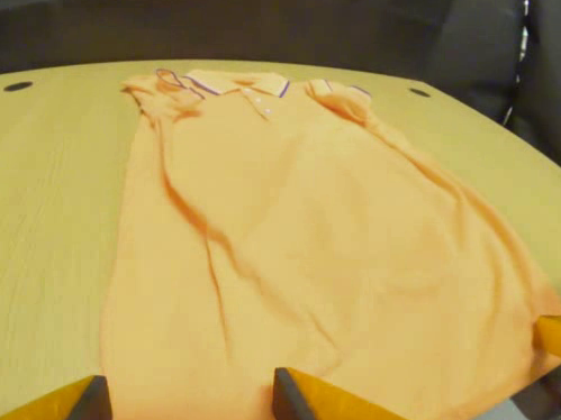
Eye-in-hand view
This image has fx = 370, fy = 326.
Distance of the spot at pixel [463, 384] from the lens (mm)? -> 178 millimetres
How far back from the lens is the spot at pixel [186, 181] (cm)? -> 29.8 centimetres
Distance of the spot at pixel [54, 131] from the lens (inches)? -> 14.3 inches
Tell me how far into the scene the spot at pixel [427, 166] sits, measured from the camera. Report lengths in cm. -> 40.0 centimetres
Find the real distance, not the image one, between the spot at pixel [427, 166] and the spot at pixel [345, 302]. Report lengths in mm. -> 255 millimetres
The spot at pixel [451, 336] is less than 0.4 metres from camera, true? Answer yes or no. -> Yes
